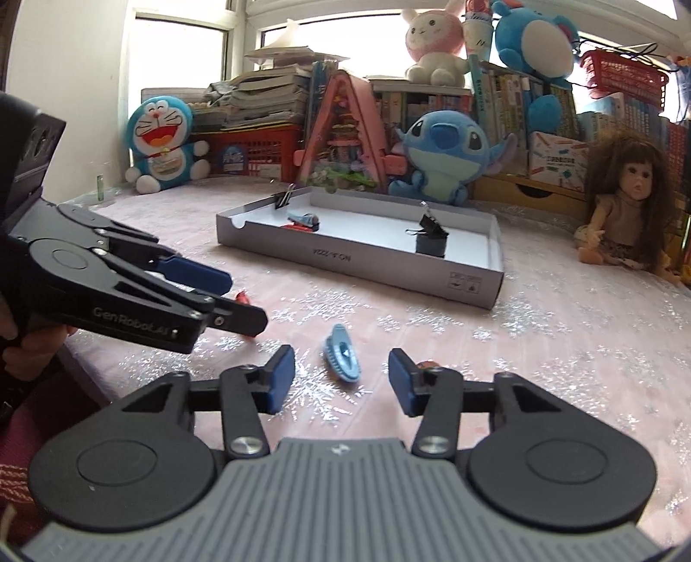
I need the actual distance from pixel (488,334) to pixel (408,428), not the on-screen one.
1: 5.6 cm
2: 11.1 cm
2
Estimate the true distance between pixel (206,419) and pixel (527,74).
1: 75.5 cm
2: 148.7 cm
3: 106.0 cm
1
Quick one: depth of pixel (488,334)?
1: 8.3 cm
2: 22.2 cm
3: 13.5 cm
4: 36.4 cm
2
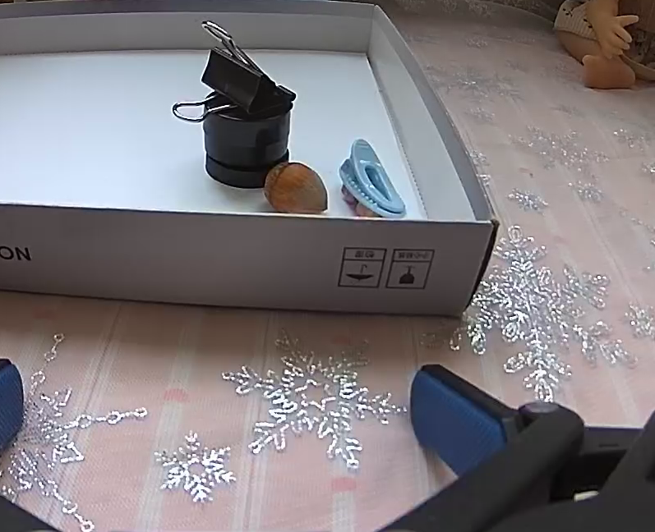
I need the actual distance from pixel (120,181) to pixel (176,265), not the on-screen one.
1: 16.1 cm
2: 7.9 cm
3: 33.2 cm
2
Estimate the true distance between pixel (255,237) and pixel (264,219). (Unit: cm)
0.6 cm
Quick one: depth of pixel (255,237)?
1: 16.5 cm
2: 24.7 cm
1
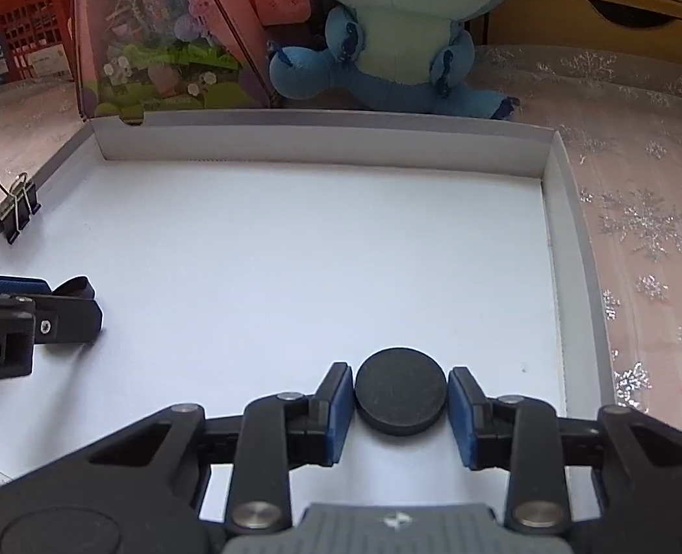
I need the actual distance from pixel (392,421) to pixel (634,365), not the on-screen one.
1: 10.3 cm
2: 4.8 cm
1
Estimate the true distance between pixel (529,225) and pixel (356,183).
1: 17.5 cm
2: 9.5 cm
2
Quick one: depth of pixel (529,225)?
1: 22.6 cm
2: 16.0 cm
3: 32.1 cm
1
